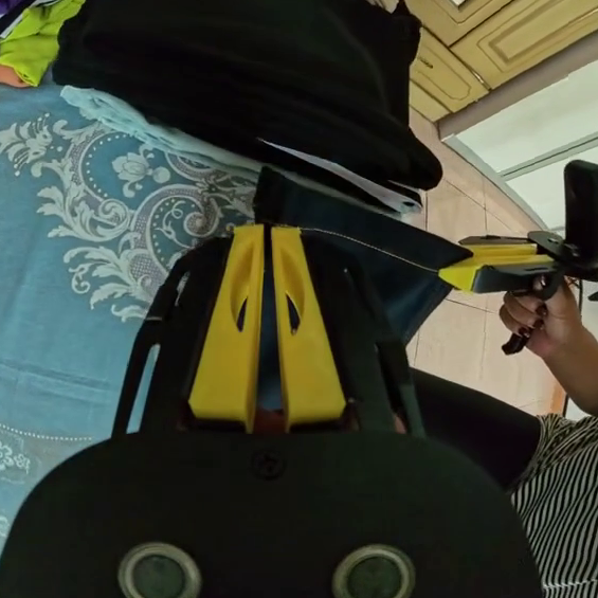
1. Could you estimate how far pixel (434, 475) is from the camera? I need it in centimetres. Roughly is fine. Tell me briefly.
I'd estimate 5 cm.
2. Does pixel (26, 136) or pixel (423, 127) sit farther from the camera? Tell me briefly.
Pixel (423, 127) is further.
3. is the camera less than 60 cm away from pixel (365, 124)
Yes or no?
yes
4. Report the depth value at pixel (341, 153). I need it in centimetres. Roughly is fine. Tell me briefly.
Depth: 35 cm.
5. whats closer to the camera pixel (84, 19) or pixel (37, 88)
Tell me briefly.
That would be pixel (84, 19).
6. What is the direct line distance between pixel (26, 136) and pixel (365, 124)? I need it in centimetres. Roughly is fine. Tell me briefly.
I get 48 cm.
